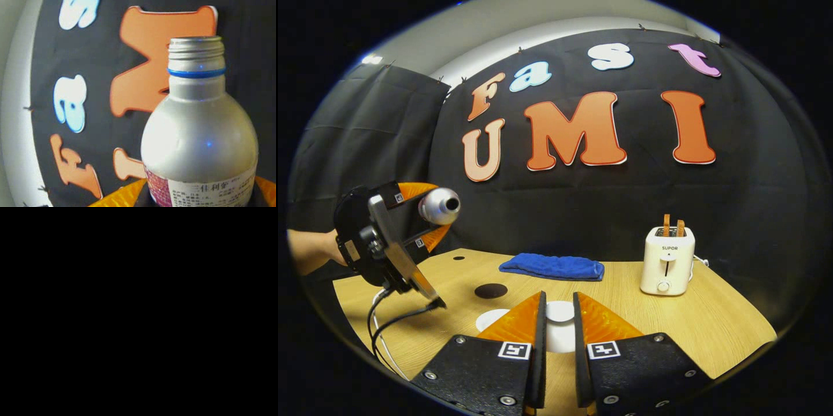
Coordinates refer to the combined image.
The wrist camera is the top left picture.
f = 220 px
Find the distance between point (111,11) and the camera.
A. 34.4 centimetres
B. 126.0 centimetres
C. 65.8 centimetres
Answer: C
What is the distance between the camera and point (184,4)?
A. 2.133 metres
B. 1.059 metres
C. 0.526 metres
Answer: C
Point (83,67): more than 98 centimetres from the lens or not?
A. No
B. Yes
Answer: A
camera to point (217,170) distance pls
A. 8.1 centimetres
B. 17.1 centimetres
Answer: A
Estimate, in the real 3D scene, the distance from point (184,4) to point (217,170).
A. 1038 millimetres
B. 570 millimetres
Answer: B
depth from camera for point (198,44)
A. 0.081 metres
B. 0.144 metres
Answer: A
